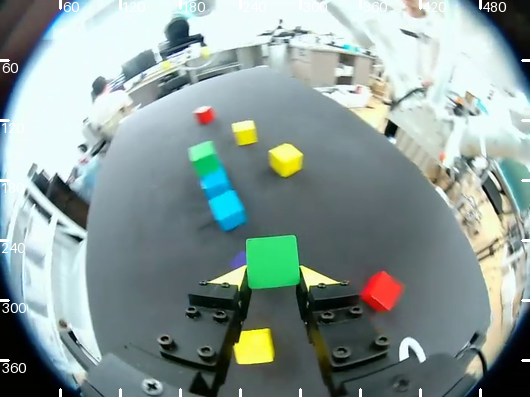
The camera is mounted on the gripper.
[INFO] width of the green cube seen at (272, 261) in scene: 3 centimetres.
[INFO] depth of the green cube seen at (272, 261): 10 centimetres.
